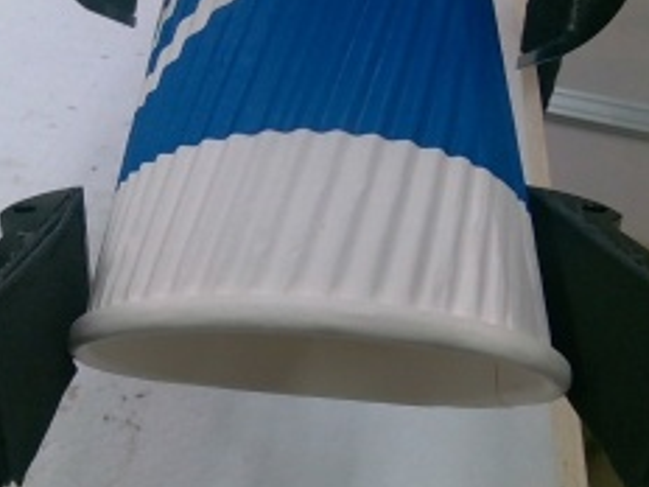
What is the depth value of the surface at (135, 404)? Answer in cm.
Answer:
21.2 centimeters.
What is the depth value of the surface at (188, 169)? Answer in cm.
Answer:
7.8 centimeters.
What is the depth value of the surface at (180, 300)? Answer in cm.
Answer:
7.0 centimeters.
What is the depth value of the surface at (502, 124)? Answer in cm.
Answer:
8.9 centimeters.
